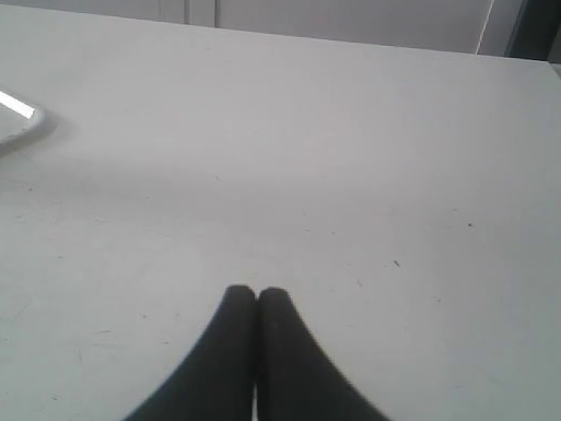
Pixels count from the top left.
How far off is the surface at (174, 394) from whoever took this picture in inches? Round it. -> 3
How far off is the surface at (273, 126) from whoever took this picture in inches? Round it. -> 20
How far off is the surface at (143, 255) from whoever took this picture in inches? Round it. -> 14
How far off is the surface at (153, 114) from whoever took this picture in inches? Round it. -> 20
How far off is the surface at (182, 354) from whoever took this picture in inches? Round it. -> 12
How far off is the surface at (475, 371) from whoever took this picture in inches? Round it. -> 12
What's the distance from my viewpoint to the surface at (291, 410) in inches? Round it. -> 3
